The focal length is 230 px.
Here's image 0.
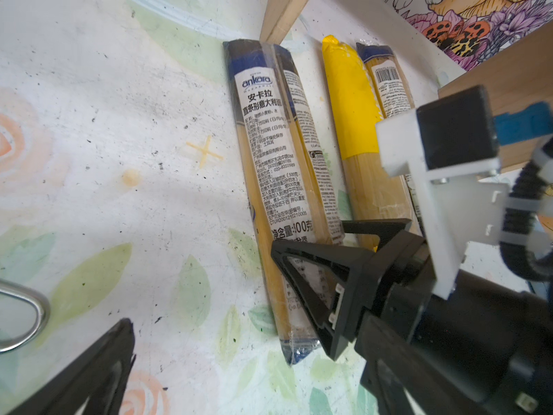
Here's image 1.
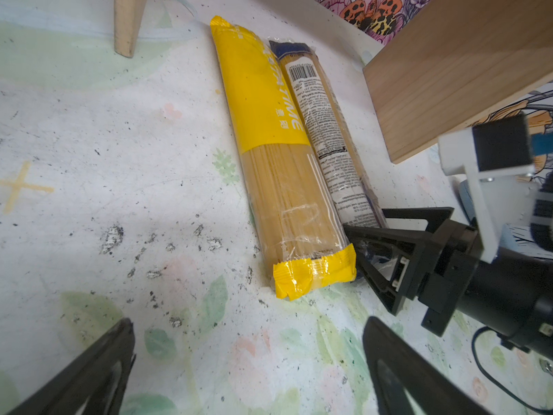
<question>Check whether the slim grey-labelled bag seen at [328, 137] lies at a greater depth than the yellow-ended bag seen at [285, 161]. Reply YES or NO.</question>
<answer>YES.</answer>
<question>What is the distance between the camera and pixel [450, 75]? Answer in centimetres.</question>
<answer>Approximately 33.6 cm.</answer>
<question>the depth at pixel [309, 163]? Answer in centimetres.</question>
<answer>Approximately 22.9 cm.</answer>
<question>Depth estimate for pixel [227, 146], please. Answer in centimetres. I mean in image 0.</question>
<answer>Approximately 21.1 cm.</answer>
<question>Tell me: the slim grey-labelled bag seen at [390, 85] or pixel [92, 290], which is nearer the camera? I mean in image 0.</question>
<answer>Pixel [92, 290].</answer>
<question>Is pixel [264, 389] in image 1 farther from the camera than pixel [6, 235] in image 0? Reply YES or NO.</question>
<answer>YES.</answer>
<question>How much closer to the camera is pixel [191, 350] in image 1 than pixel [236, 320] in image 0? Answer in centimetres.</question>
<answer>3.3 cm.</answer>
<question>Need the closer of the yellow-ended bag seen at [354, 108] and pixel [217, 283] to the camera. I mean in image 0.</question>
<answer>Pixel [217, 283].</answer>
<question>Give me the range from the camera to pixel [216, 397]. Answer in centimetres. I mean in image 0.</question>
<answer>Approximately 16.1 cm.</answer>
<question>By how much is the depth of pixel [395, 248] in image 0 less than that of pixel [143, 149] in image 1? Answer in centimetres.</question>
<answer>2.7 cm.</answer>
